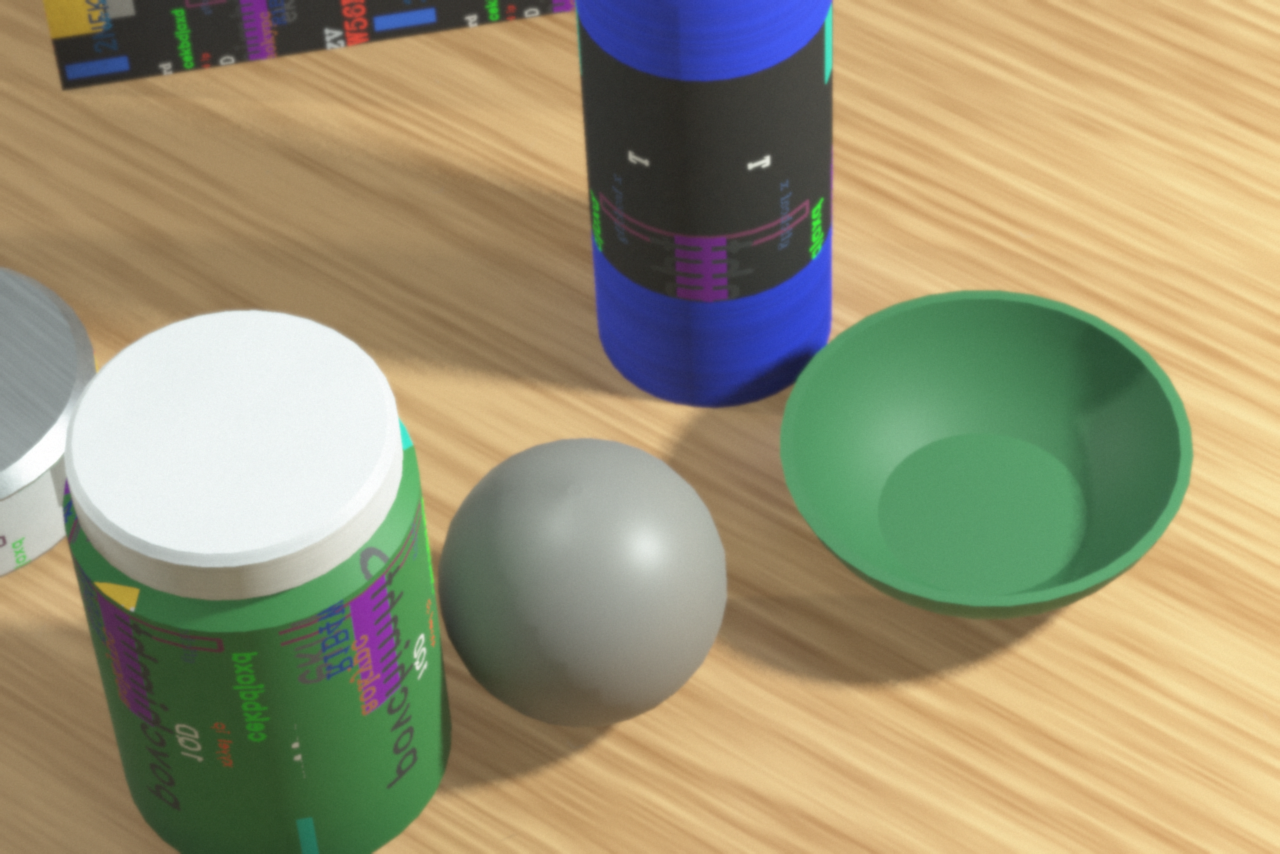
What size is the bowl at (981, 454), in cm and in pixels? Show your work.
Actual size ≈ 9.7 cm
Opposite edges: (780, 454), (1193, 454)
Size in the image = 1193 − 780 = 413 px
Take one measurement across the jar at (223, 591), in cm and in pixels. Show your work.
Actual size ≈ 7.5 cm
Opposite edges: (84, 610), (431, 565)
Size in the image = √((431 − 84)² + (610 − 565)²) = 350 px
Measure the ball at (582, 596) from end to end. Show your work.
Actual size ≈ 6.5 cm
Opposite edges: (574, 438), (589, 726)
Size in the image = √((589 − 574)² + (726 − 438)²) = 288 px
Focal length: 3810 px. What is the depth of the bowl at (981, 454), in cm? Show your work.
Depth = focal length × actual size ÷ size in the image = 3810 × 9.7 ÷ 413 = 89.5 cm
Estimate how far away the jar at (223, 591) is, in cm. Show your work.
Depth = focal length × actual size ÷ size in the image = 3810 × 7.5 ÷ 350 = 81.6 cm
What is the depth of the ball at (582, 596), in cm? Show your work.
Depth = focal length × actual size ÷ size in the image = 3810 × 6.5 ÷ 288 = 86.0 cm
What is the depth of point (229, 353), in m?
0.814
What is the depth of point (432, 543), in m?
0.930
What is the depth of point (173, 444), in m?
0.798
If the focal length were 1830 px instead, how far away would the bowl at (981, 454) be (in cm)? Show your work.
Depth = focal length × actual size ÷ size in the image = 1830 × 9.7 ÷ 413 = 43.0 cm
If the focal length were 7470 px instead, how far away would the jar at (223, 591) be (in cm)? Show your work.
Depth = focal length × actual size ÷ size in the image = 7470 × 7.5 ÷ 350 = 160.1 cm
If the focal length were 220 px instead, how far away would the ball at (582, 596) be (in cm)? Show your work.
Depth = focal length × actual size ÷ size in the image = 220 × 6.5 ÷ 288 = 5.0 cm
